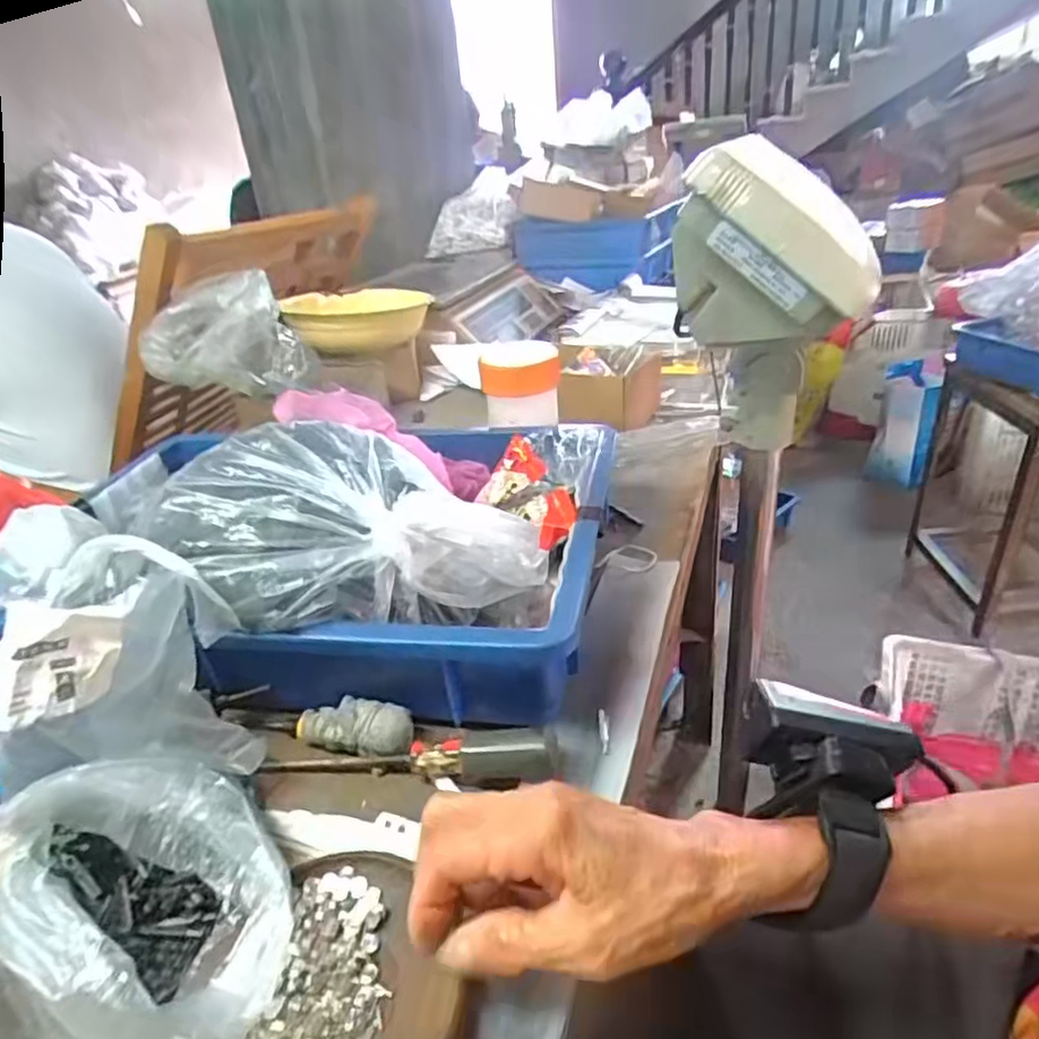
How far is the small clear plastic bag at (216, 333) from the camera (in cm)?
76.0
